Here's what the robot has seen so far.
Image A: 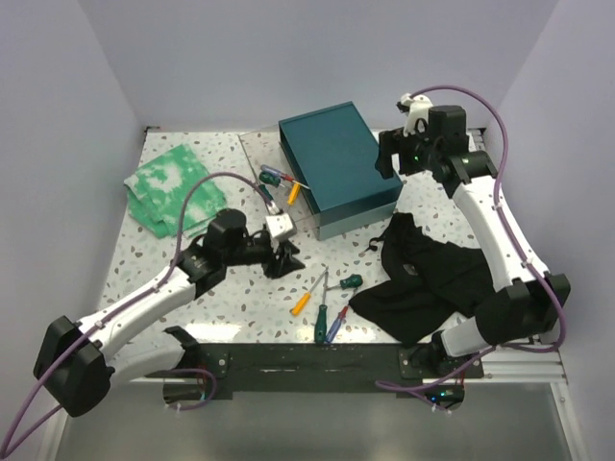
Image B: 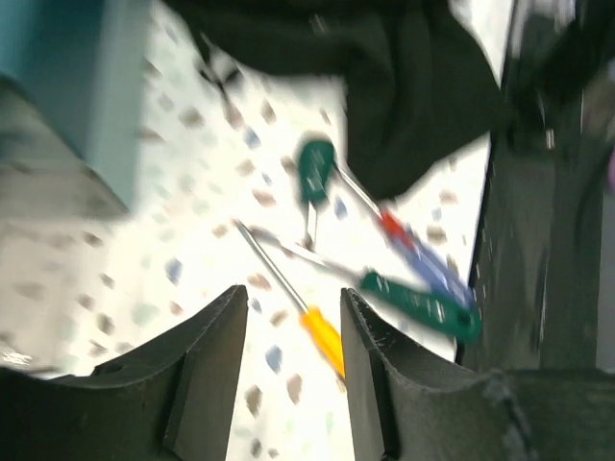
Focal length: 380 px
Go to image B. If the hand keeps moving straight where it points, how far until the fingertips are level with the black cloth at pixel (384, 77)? ~24.3 cm
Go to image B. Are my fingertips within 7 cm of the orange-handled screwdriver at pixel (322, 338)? no
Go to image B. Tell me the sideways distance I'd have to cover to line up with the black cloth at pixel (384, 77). right: 7.3 cm
